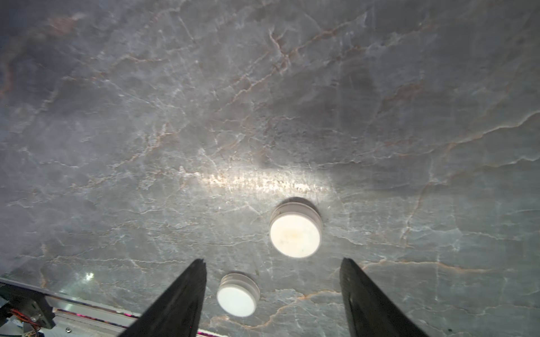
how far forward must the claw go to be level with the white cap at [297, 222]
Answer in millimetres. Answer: 40 mm
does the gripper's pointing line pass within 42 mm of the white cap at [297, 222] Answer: Yes
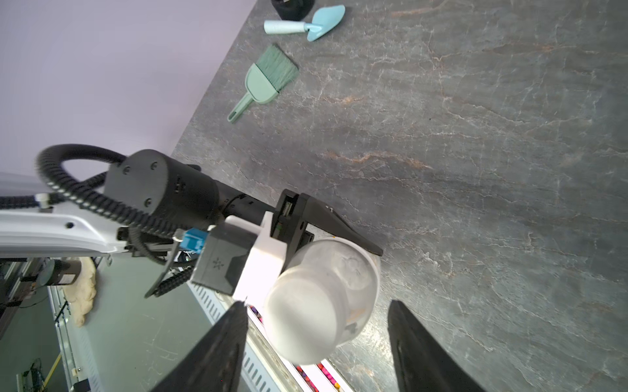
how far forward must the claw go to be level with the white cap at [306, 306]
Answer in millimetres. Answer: 8 mm
